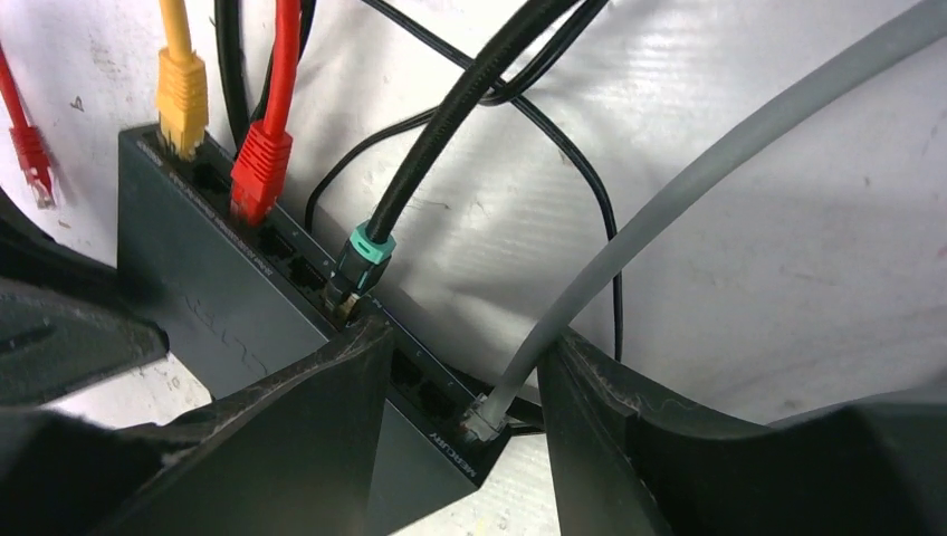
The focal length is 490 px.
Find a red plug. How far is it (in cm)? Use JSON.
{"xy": [258, 173], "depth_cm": 14.6}
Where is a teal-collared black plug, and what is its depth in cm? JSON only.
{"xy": [360, 265], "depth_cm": 13.5}
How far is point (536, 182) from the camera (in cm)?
13.5
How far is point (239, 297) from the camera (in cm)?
16.4
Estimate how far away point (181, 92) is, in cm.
14.8
